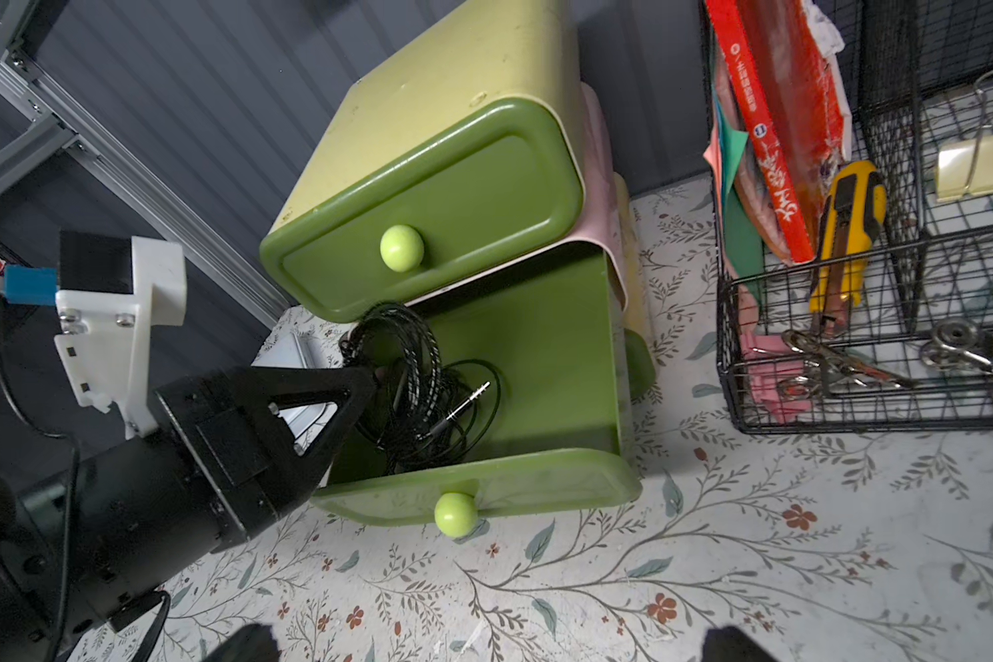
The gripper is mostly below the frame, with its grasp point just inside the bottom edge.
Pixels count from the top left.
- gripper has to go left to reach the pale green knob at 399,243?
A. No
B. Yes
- B
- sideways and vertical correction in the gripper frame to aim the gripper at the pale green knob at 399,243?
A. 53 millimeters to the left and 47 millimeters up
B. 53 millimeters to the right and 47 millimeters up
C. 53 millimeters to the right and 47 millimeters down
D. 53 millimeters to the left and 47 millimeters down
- A
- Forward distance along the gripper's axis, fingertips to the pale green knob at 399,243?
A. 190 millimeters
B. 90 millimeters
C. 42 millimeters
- A
